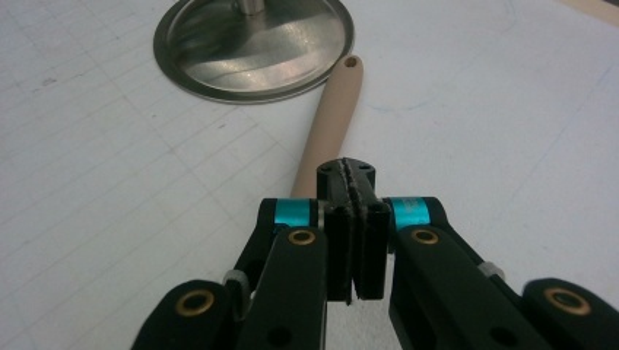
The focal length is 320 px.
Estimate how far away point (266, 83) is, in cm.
20.4
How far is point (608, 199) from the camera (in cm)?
16.8
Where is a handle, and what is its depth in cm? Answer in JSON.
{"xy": [342, 88], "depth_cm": 19.3}
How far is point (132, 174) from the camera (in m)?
0.175
